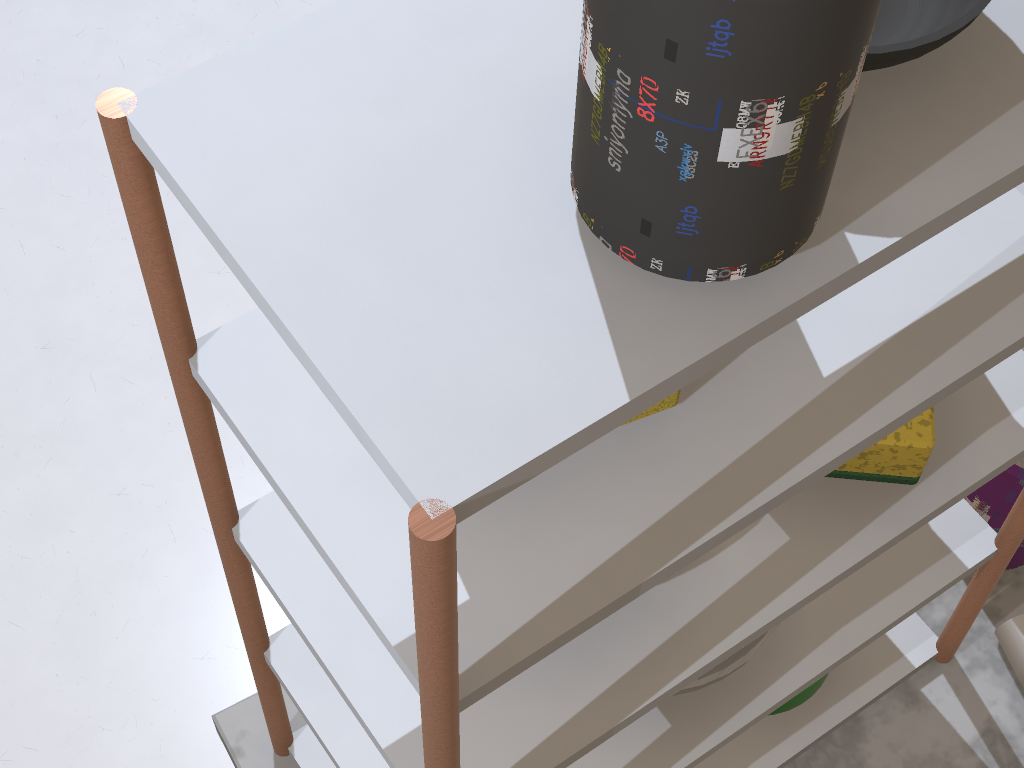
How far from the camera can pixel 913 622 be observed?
1.042 metres

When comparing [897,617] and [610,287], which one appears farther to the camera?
[897,617]

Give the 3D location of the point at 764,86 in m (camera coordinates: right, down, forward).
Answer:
(0.063, -0.074, 0.420)

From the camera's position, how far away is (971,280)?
670mm

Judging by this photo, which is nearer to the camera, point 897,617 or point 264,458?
point 264,458

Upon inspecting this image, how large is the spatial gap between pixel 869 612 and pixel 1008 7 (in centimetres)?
41.6

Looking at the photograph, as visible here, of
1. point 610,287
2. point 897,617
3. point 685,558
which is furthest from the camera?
point 897,617

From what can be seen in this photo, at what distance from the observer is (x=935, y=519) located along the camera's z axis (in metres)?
0.924

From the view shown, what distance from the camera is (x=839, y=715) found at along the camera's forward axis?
1.008 metres

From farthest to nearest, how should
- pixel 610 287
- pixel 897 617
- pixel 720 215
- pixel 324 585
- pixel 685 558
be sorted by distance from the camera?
pixel 897 617
pixel 324 585
pixel 685 558
pixel 610 287
pixel 720 215

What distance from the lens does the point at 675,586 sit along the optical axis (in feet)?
2.450

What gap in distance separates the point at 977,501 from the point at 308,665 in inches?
16.56

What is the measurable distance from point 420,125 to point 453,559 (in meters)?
0.144

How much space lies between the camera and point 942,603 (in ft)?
3.482

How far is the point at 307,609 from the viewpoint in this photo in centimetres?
73.7

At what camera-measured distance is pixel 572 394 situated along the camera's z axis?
0.474 metres

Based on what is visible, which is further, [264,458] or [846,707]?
[846,707]

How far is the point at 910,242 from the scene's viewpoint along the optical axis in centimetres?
51.3

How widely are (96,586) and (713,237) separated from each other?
1471mm

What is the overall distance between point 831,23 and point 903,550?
55.3cm

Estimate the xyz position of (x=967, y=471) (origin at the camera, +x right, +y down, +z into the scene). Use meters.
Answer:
(0.212, 0.041, 0.782)

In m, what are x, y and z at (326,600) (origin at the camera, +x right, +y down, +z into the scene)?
(-0.082, 0.095, 0.740)
